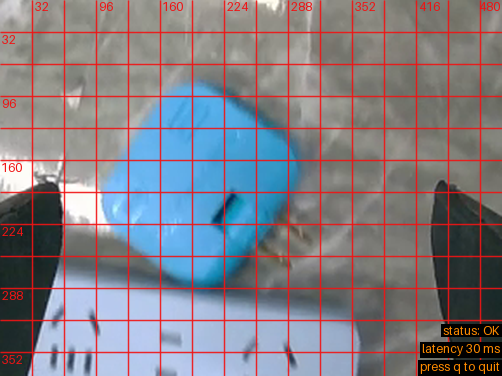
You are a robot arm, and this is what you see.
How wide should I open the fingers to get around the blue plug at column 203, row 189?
Probably around 5.9 cm.
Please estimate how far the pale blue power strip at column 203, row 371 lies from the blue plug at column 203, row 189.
Approximately 6.3 cm.
